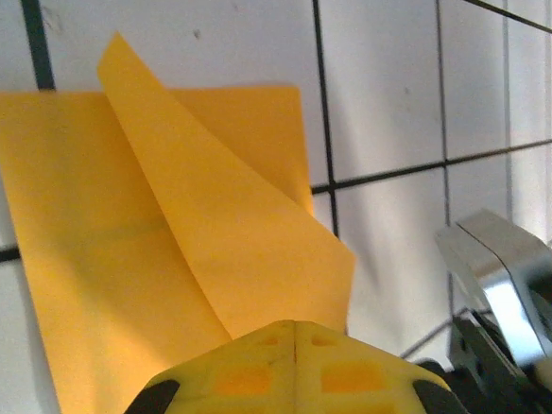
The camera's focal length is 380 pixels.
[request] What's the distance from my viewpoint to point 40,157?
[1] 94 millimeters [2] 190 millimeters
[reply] 1
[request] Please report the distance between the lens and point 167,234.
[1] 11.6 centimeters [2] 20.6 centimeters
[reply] 1
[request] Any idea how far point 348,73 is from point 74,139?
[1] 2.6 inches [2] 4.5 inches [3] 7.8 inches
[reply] 2
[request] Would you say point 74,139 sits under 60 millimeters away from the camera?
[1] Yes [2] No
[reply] 2
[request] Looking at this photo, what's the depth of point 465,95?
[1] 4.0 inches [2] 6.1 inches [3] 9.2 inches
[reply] 3
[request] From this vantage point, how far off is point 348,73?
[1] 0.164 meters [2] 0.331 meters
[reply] 1
